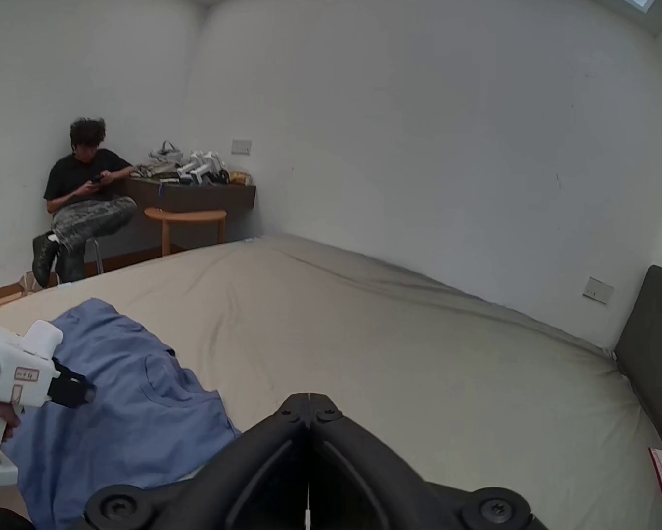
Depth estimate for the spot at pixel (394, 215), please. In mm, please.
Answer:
1314 mm, roughly.
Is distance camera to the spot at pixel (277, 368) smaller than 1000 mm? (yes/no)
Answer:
yes
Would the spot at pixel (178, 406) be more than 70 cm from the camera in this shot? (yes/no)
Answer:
no
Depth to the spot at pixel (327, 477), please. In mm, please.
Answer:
The spot at pixel (327, 477) sits about 72 mm away.
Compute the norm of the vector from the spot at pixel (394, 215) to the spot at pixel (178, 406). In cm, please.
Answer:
Just about 120.1 cm.
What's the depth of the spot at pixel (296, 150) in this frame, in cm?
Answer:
About 147.7 cm.
